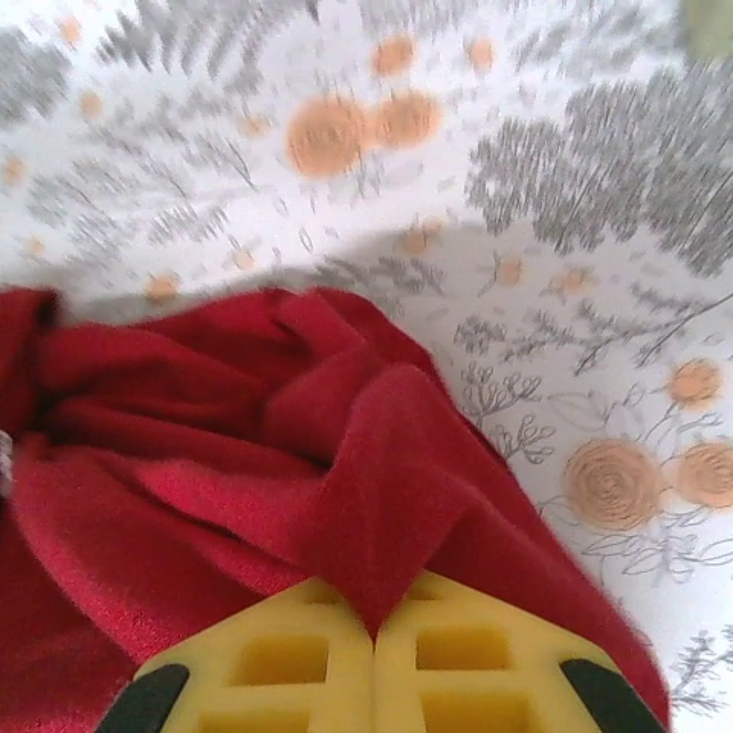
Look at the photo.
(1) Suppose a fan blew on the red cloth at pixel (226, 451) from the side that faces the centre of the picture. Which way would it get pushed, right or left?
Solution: Left.
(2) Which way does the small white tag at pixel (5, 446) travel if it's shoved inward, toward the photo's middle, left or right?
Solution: Right.
